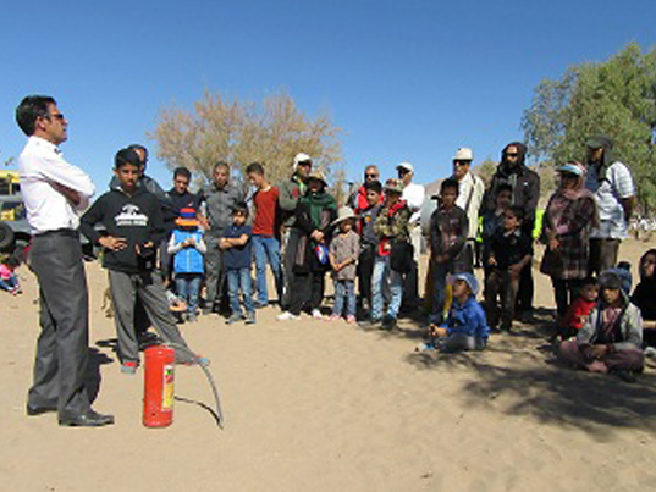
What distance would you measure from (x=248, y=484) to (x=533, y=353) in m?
3.64

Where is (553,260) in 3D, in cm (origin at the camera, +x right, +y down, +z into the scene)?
(261, 17, 630)

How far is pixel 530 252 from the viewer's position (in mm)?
6783

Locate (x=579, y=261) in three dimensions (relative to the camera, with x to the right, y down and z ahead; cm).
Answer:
(279, 18, 606)

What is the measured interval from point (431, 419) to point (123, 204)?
3.41 m

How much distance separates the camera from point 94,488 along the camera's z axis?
124 inches

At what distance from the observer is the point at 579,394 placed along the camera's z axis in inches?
175

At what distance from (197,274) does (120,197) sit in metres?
2.56

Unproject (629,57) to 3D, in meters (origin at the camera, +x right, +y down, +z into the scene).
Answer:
(18.18, -11.33, 33.07)

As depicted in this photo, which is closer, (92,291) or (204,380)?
(204,380)

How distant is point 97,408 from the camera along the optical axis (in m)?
4.33

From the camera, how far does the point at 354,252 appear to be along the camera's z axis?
7.57 m

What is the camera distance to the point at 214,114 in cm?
2925

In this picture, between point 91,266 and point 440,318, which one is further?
point 91,266

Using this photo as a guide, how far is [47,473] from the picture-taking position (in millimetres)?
3299

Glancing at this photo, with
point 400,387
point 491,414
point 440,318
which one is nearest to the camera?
point 491,414

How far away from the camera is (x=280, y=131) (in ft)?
95.0

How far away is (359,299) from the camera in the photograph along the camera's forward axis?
910cm

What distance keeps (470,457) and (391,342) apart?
2.99 m

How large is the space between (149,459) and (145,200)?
8.66ft

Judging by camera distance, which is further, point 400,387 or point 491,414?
point 400,387

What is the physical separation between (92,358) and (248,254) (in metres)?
2.60

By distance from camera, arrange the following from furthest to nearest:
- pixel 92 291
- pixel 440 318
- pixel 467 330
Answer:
1. pixel 92 291
2. pixel 440 318
3. pixel 467 330
